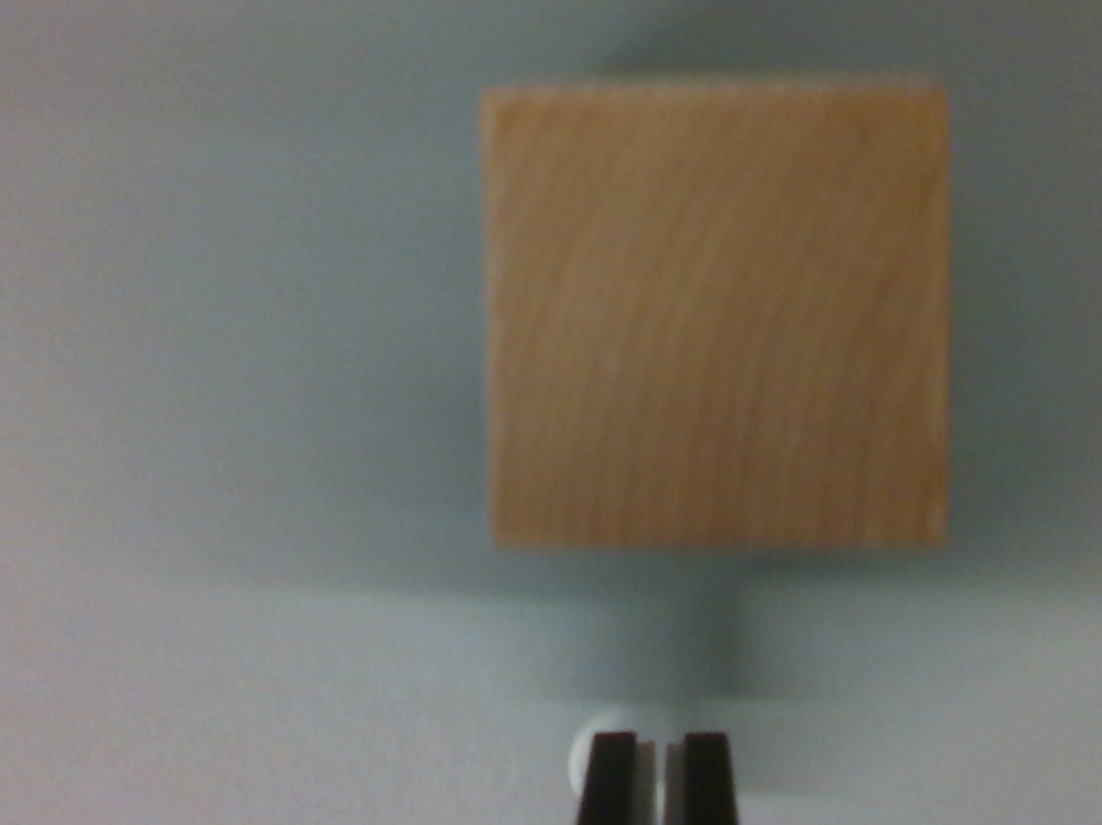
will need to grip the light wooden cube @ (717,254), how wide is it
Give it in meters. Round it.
Approximately 0.04 m.

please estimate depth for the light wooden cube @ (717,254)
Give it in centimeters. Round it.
About 12 cm from the camera.

